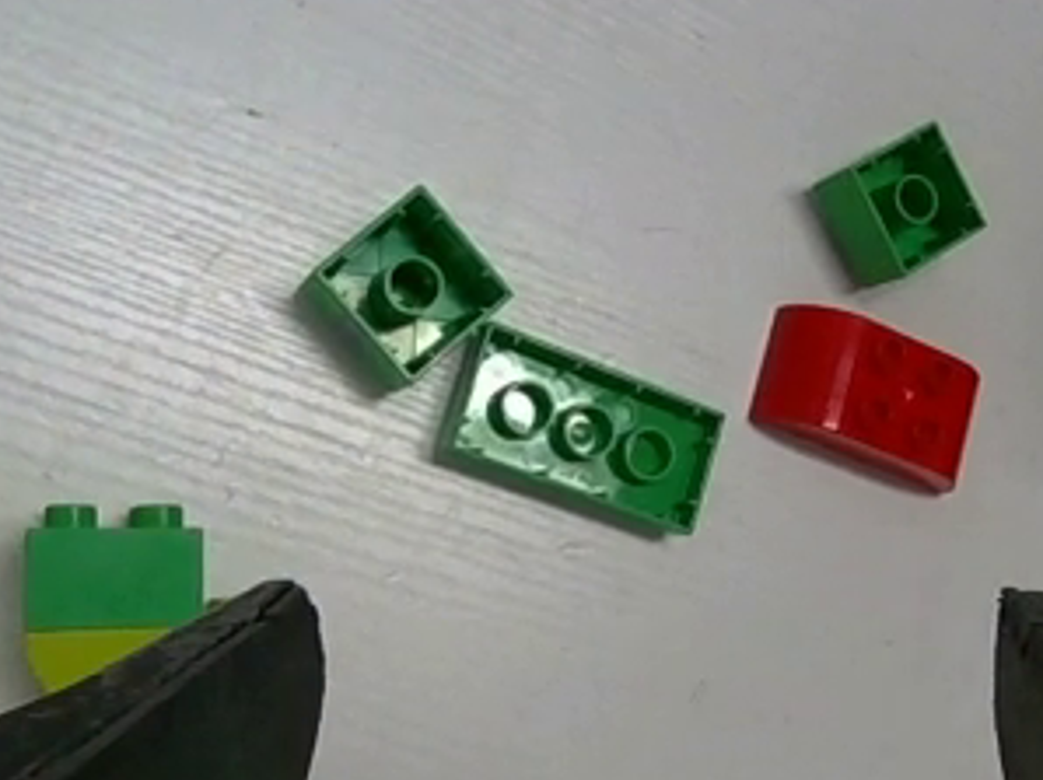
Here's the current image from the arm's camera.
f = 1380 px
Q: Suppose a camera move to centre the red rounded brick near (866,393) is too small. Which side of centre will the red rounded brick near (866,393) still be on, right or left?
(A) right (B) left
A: (A)
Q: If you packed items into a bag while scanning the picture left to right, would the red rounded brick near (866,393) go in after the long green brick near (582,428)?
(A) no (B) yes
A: (B)
